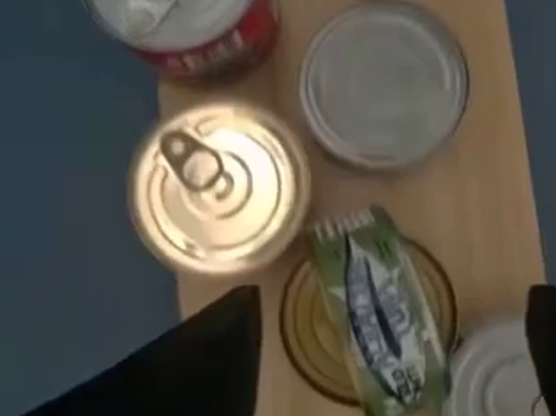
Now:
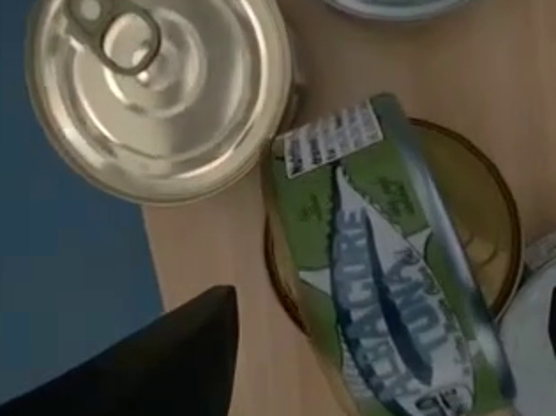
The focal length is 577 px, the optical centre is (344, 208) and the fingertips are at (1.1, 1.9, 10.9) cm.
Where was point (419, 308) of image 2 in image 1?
[395, 309]
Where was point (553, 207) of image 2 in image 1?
[478, 294]
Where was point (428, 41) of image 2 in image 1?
[396, 184]
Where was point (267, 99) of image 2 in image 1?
[295, 207]
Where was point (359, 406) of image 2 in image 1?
[359, 375]
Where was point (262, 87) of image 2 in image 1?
[292, 199]
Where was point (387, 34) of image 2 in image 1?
[370, 178]
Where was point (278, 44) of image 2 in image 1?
[304, 174]
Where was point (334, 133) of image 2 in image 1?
[346, 220]
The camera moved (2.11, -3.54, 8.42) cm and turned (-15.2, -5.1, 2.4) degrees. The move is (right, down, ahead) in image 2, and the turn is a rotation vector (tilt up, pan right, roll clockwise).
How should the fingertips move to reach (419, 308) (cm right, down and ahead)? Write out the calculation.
Same point in image 1: (395, 309)
Lens distortion: small
Corrected for the turn = (395, 309) rotated by (15.2, 5.1, -2.4) degrees = (448, 152)
Shift in y = 152 - 308 = -156 px
Pixels from centre = 152 - 208 = -56 px
Depth = (focal length * move down - pixels from centre * move ahead) / shift = (577 * (-3.54) - (-56) * 8.42) / (-156) = (-2042.58 - (-471.52)) / (-156) = -1571.06 / (-156) = 10.1 cm
Right of the camera = (x - centre x) * depth / focal length = (419 - 344) * 10.1 / 577 = 1.3 cm
Down from the camera = (y - centre y) * depth / focal length = (308 - 208) * 10.1 / 577 = 1.8 cm
From the fingertips = (right, down, depth) - fingertips = (1.3, 1.8, 10.1) - (1.1, 1.9, 10.9) = (0.2, -0.1, -0.8) cm
Between the fingers? yes
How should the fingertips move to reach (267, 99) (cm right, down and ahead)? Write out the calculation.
Same point in image 1: (295, 207)
Lens distortion: small
Corrected for the turn = (295, 207) rotated by (15.2, 5.1, -2.4) degrees = (343, 51)
Shift in x = 343 - 267 = 76 px
Pixels from centre = 343 - 344 = -1 px
Depth = (focal length * move right - pixels from centre * move ahead) / shift = (577 * 2.11 - (-1) * 8.42) / 76 = (1217.47 - (-8.42)) / 76 = 1225.89 / 76 = 16.1 cm
Right of the camera = (x - centre x) * depth / focal length = (267 - 344) * 16.1 / 577 = -2.1 cm
Down from the camera = (y - centre y) * depth / focal length = (99 - 208) * 16.1 / 577 = -3.0 cm
From the fingertips = (right, down, depth) - fingertips = (-2.1, -3.0, 16.1) - (1.1, 1.9, 10.9) = (-3.2, -4.9, 5.2) cm
Between the fingers? no
